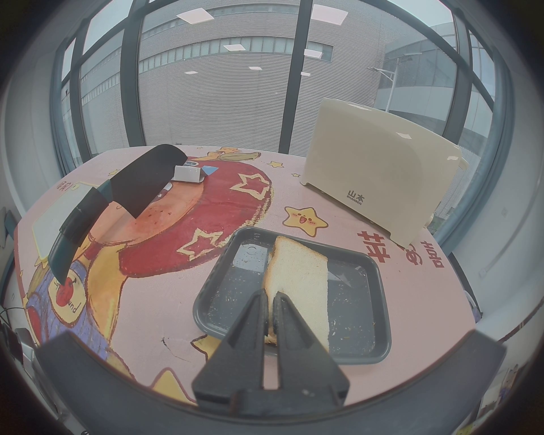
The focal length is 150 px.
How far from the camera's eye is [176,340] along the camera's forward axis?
7.9cm

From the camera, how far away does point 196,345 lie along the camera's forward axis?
0.262 feet

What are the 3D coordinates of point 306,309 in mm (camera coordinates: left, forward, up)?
(-24, 91, -63)

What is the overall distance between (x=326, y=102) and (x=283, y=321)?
272mm

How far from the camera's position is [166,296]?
0.10m

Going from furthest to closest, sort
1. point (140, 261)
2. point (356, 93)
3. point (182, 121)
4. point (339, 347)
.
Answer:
point (182, 121) > point (356, 93) > point (140, 261) > point (339, 347)

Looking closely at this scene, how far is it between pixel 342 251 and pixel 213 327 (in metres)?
0.14

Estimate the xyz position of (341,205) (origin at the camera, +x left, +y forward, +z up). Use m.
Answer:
(-0.124, 0.247, 0.023)

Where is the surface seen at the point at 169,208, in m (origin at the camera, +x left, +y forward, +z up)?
(0.149, 0.189, 0.014)

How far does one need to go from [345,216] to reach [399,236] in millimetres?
92

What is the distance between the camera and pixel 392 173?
159 mm

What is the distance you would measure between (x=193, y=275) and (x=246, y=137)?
1102 mm

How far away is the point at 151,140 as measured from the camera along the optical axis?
999mm

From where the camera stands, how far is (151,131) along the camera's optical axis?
0.97 m

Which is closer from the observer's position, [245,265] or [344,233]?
[245,265]

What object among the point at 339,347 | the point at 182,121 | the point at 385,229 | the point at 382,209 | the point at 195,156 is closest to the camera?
the point at 339,347

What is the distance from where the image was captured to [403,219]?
167mm

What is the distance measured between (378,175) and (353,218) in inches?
3.07

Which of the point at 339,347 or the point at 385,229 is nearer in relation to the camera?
the point at 339,347

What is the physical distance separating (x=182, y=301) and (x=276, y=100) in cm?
113.7

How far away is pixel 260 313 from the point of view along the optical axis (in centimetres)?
6.8

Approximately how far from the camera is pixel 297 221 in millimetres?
199

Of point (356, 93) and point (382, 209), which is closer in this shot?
point (382, 209)
